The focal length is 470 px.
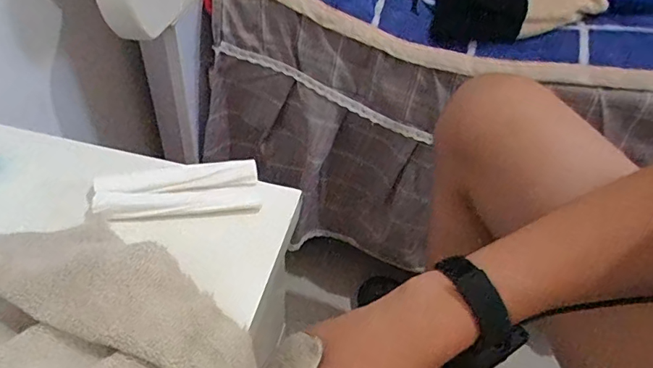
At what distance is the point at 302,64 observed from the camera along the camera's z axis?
2.001ft

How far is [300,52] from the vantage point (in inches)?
23.70

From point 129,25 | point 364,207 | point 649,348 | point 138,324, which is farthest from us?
point 364,207

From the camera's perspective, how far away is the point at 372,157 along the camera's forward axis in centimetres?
68.3

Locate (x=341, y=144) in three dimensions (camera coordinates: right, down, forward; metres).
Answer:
(0.022, -0.057, 0.685)

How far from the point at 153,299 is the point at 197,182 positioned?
124 millimetres

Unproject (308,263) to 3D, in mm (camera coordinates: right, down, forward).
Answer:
(-33, 144, 856)

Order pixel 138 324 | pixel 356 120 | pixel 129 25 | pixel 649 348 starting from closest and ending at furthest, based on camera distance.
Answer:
1. pixel 138 324
2. pixel 649 348
3. pixel 129 25
4. pixel 356 120

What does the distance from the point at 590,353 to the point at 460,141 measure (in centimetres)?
21.8

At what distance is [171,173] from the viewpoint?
39.2cm

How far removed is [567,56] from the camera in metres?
0.57

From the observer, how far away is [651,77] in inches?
21.17

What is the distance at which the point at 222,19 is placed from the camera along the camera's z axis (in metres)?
0.58

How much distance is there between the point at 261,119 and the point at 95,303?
439 mm

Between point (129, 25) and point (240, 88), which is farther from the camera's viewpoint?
point (240, 88)

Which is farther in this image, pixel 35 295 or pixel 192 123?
pixel 192 123

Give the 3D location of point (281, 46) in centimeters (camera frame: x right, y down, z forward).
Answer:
(-5.8, -17.5, 60.0)

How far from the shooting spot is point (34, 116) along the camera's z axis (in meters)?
0.56

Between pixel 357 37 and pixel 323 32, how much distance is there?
0.04 m

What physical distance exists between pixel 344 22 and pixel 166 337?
0.43m

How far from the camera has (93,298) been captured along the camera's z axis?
10.81 inches

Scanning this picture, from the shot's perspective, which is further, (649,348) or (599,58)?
(599,58)

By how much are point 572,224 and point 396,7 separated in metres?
0.36
